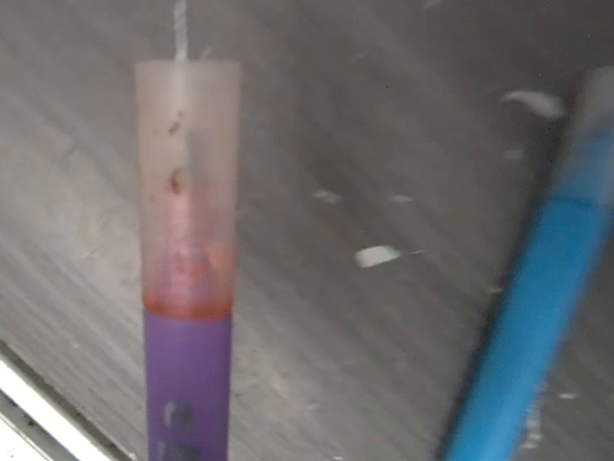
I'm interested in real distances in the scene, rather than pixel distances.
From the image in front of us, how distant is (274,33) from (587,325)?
0.438 feet

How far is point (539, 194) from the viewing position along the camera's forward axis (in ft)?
0.529

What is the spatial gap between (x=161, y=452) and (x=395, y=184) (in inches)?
4.31

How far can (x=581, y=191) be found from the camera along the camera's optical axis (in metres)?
0.150

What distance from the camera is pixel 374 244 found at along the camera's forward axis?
0.515 feet

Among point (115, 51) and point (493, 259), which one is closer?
point (115, 51)

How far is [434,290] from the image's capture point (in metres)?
0.163

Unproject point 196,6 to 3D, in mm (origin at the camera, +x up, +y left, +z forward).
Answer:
(64, 34, 134)

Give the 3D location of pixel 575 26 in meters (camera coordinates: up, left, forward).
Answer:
(0.054, -0.072, 0.152)

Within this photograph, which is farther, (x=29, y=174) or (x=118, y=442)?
(x=118, y=442)

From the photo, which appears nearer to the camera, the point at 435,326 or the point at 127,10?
the point at 127,10

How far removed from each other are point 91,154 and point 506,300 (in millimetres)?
140

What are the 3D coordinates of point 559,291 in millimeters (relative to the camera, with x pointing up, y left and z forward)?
(-17, -69, 152)

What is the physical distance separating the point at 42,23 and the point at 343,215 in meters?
0.113

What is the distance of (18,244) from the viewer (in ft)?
0.456

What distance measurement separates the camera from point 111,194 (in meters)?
0.141

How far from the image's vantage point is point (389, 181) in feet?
0.504

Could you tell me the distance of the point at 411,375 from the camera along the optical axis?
0.168 m

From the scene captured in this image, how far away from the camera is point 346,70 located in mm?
145

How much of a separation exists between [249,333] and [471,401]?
74mm

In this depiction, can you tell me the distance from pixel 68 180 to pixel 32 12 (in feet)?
0.167
